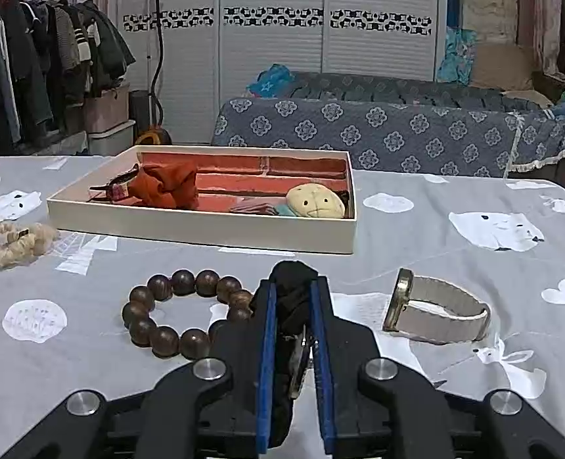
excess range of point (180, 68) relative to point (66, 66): 1.48 m
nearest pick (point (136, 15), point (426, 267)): Point (426, 267)
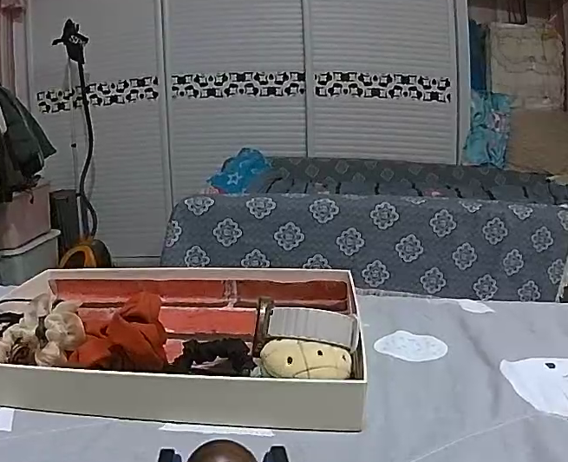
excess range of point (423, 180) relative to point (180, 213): 1.62 m
